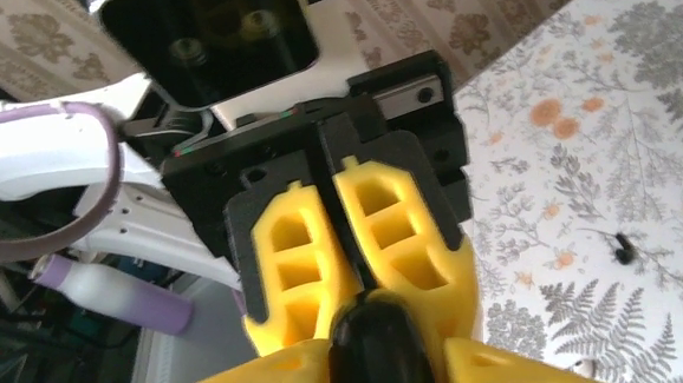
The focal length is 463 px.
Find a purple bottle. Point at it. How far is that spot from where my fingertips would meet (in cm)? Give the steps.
Where the fingertips would meet: at (387, 360), depth ≈ 9.3 cm
Purple bottle: at (119, 299), depth ≈ 75.5 cm
Forward = object depth - fingertip depth = 75.5 - 9.3 = 66.2 cm
Right of the fingertips ≈ -43.5 cm
Down from the fingertips ≈ 15.3 cm
Total distance = √(forward² + right² + down²) = √(66.2² + (-43.5)² + 15.3²) = 80.7 cm
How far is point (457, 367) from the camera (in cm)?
7.7
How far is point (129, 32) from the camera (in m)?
0.097
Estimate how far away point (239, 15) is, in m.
0.103
